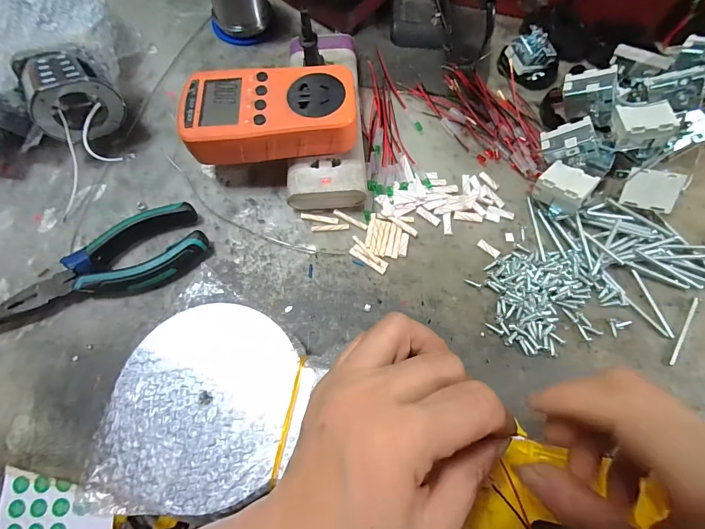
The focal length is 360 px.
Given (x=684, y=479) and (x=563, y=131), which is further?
(x=563, y=131)

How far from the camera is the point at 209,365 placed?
0.226 meters

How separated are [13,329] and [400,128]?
13.29 inches

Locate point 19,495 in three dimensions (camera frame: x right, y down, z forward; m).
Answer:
(-0.202, 0.139, 0.219)

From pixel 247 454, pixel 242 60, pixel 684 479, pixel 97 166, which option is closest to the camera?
pixel 684 479

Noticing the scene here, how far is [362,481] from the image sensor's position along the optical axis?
4.76 inches

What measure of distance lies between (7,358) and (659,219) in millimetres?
504

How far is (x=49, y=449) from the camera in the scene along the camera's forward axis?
223 millimetres

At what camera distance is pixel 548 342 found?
0.261 metres

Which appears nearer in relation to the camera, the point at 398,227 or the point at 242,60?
the point at 398,227

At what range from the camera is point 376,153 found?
31.3cm

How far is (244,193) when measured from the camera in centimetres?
29.8

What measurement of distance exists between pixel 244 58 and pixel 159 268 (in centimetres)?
23.0

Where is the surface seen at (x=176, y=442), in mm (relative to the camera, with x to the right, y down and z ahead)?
(-100, 101, 205)

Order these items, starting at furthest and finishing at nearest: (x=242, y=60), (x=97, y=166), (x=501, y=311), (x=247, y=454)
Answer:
(x=242, y=60) → (x=97, y=166) → (x=501, y=311) → (x=247, y=454)

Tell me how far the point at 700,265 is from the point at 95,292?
0.471 meters

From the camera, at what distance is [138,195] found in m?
0.292

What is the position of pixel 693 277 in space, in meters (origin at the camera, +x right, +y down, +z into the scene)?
(0.269, 0.010, 0.281)

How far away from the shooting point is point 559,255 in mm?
287

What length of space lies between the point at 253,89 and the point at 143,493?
266mm

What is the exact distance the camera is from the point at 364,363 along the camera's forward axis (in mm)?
158

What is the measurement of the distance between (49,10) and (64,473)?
0.353 m

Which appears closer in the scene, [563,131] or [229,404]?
[229,404]
